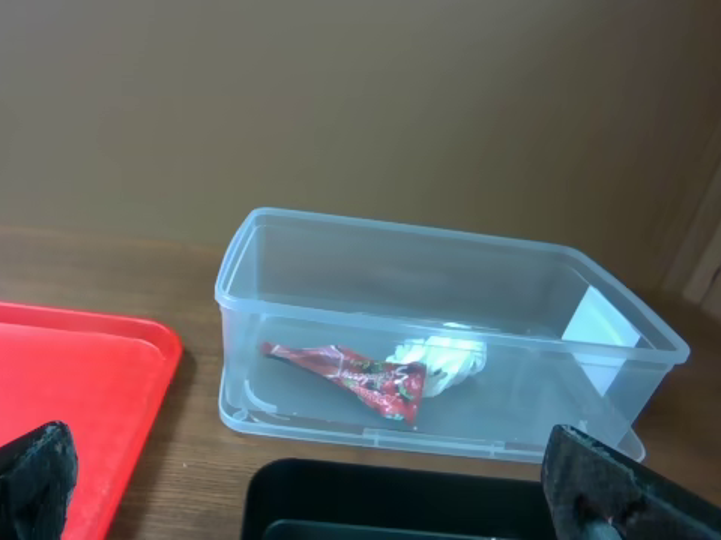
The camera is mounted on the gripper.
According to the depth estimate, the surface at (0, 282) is 456 mm from the camera.
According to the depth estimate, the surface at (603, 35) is 549 mm from the camera.
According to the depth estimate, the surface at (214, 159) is 566 mm from the camera.
